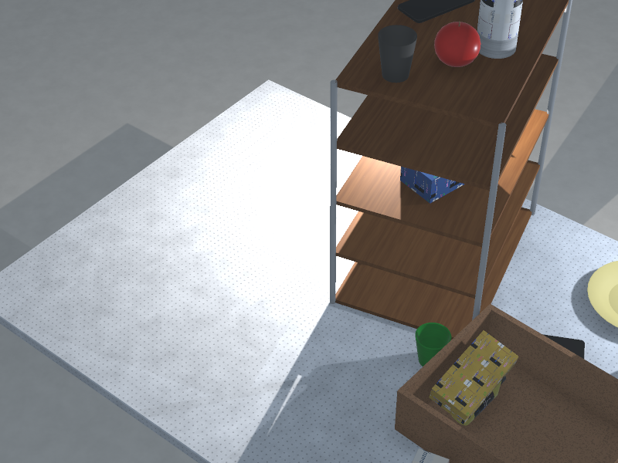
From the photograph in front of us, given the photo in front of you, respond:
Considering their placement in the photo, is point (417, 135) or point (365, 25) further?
point (365, 25)

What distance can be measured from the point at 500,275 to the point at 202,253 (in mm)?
679

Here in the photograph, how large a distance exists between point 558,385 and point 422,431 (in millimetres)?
314

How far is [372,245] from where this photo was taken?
2.285 meters

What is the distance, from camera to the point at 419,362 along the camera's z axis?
224.1 cm

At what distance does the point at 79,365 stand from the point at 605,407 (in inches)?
41.90

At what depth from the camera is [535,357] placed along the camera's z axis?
217.4 centimetres

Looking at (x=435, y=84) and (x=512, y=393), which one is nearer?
(x=435, y=84)

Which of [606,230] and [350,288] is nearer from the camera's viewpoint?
[350,288]

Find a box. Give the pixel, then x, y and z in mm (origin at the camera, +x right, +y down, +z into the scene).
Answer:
(473, 376), at (316, 280, 2088)

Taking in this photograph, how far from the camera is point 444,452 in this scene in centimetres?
204.3

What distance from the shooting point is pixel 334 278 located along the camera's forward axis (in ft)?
7.604

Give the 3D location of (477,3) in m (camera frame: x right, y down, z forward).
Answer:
(0.337, -0.456, 2.168)

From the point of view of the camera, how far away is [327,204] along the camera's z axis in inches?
102.84

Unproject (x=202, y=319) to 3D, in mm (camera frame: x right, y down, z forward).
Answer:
(-229, 189, 2344)

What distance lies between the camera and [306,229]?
8.357 feet

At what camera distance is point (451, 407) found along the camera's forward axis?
2.064 metres

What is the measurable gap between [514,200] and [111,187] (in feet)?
6.436
